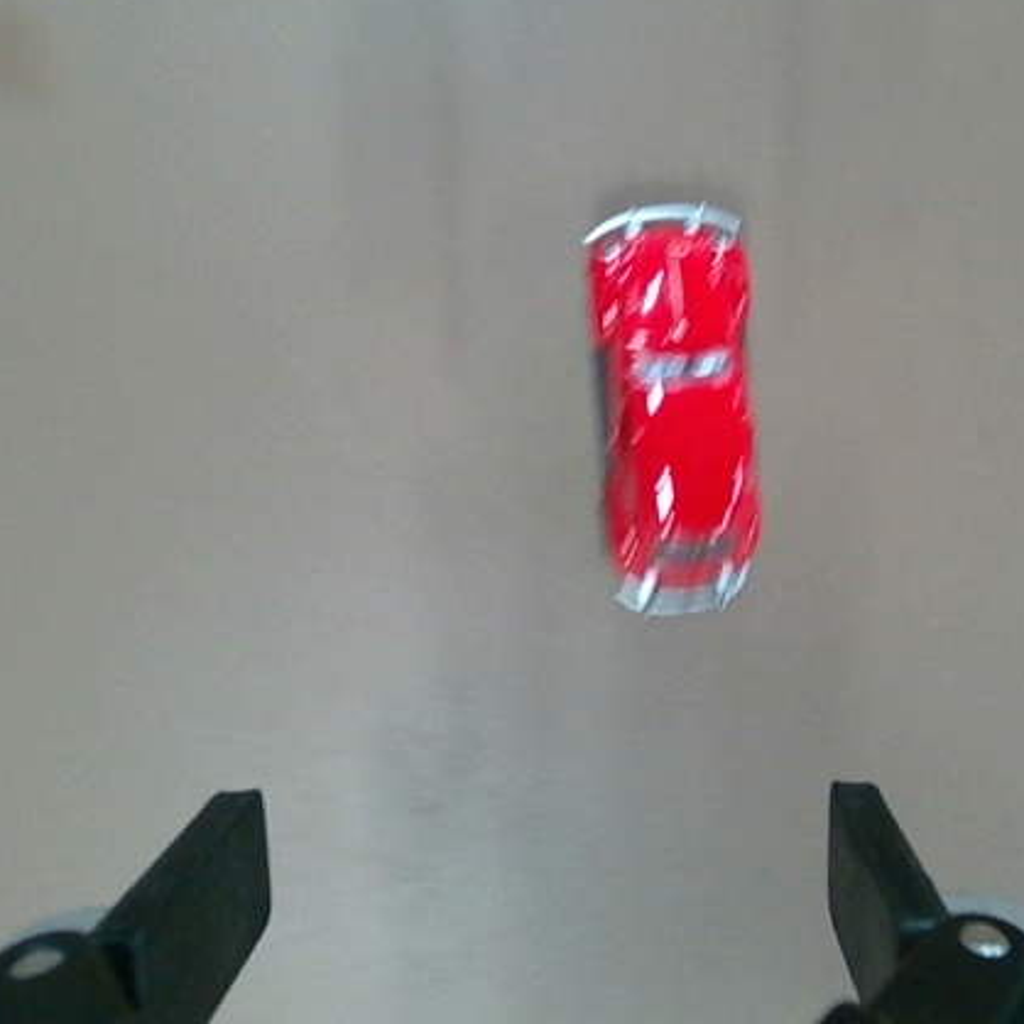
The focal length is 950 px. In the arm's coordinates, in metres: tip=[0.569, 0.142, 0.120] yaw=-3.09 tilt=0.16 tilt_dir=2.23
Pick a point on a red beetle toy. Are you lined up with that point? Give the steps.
Red beetle toy: at (667, 263)
Going straight down, the gripper lands at: (539, 554)
Error right in the image ≈ 0.039 m
Error up in the image ≈ 0.088 m
Image right, in the arm's axes = (cos(yaw), sin(yaw)) = (cos(-3.09), sin(-3.09)) = (-0.999, -0.052)
Image up, in the arm's axes = (-sin(yaw), cos(yaw)) = (0.052, -0.999)
Move = error right · image right + error up · image up = 0.039 · (-0.999, -0.052) + 0.088 · (0.052, -0.999) = (-0.034, -0.090) m
New position = tip + move = (0.569, 0.142) + (-0.034, -0.090) = (0.535, 0.052) m
Distance to move = √((-0.034)² + (-0.090)²) = 0.096 m
Lined up (within 0.02 m)? 0.096 ≥ 0.02, so no
